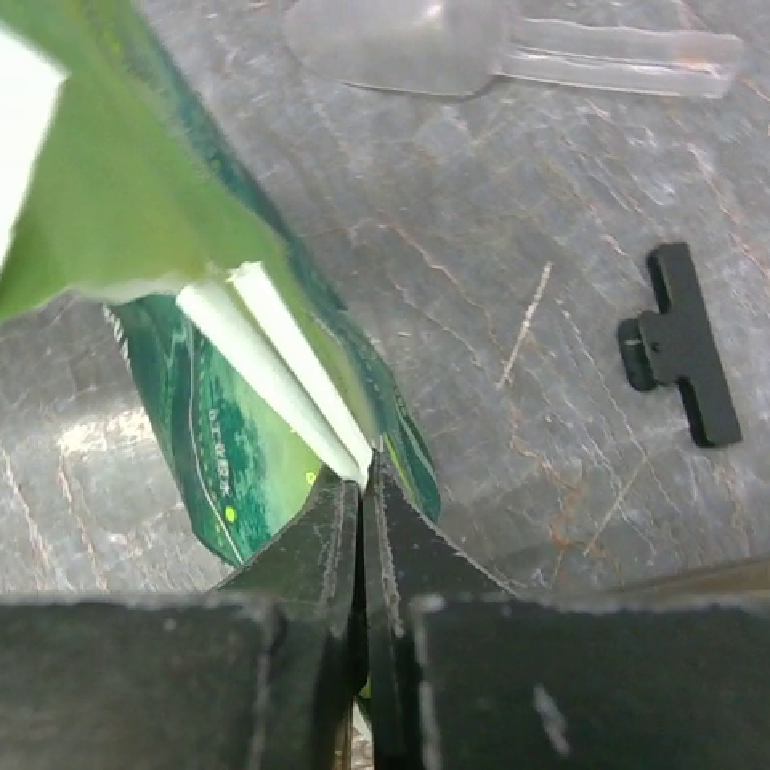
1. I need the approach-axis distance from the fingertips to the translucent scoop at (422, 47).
approximately 296 millimetres
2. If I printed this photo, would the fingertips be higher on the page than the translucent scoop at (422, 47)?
nope
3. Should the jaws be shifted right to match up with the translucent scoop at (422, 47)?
yep
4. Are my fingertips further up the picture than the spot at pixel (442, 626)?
yep
